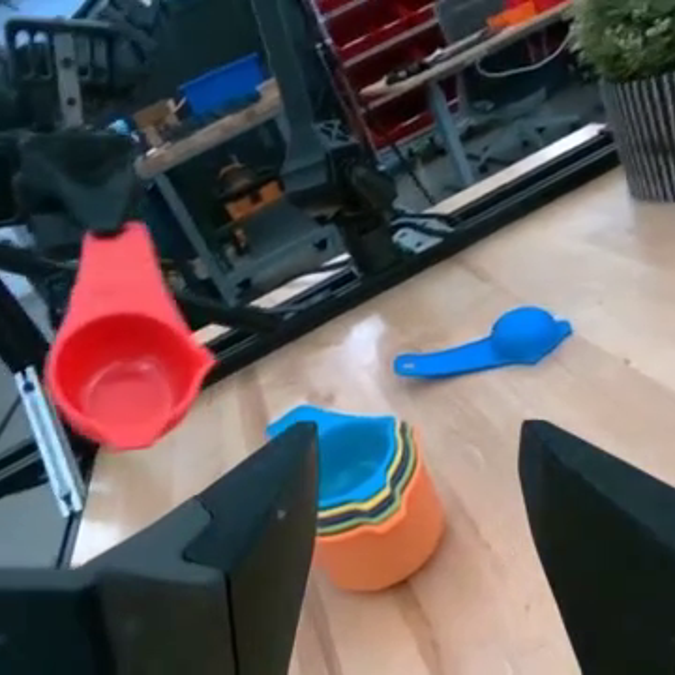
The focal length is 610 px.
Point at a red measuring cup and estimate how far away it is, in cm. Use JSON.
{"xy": [128, 362], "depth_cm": 26.6}
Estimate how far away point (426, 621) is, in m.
0.29
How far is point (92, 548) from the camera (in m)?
0.47
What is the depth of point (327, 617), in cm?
31.6
